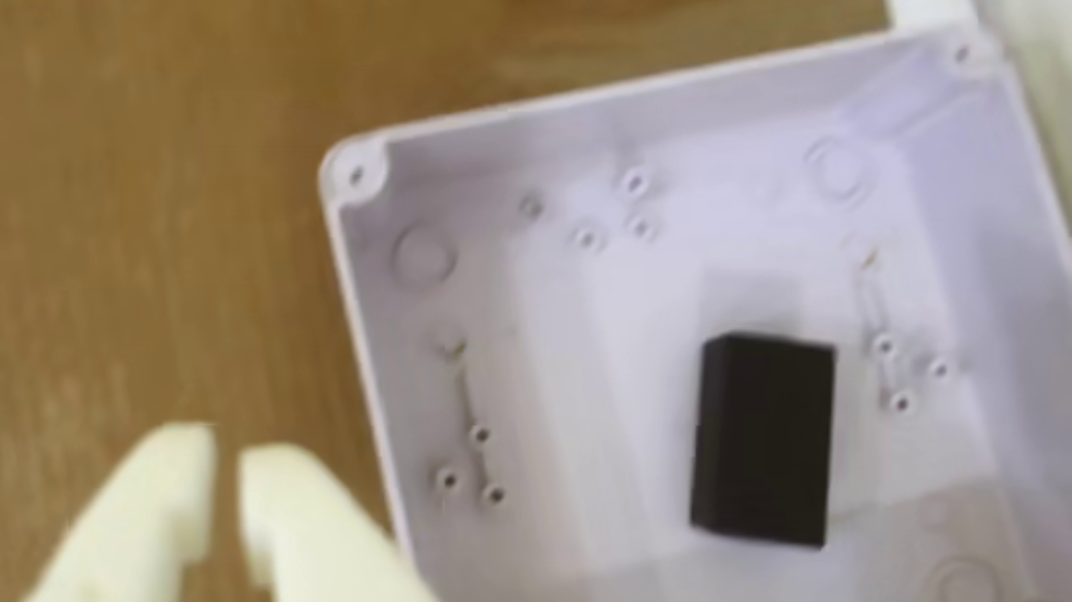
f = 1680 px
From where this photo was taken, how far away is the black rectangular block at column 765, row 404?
28.0 cm.

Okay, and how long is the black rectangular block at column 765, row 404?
3.4 cm.

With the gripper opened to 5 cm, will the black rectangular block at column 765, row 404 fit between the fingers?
Yes.

